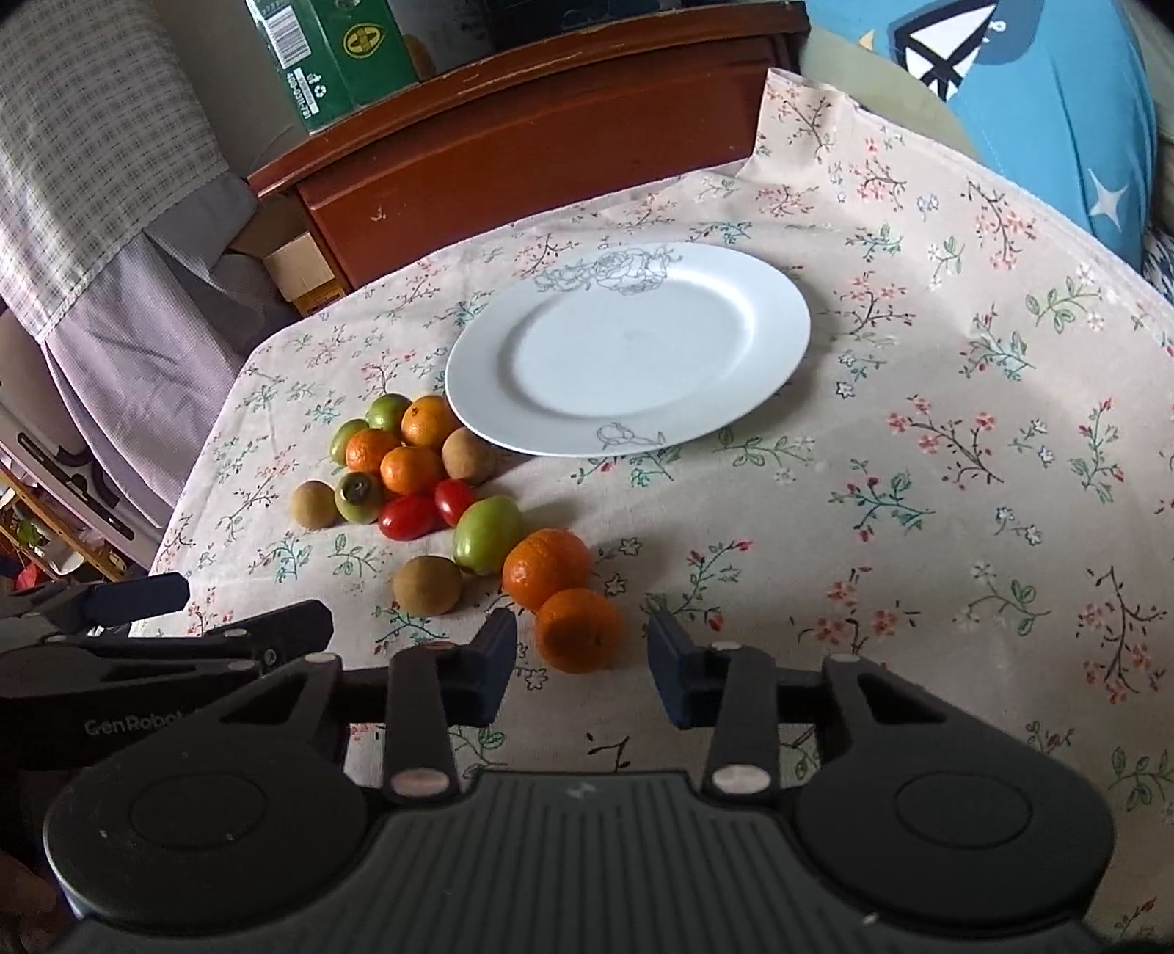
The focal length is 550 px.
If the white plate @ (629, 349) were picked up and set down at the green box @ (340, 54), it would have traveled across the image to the left.
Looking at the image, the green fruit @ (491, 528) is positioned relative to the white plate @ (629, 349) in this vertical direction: down.
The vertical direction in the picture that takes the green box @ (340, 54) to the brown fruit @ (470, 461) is down.
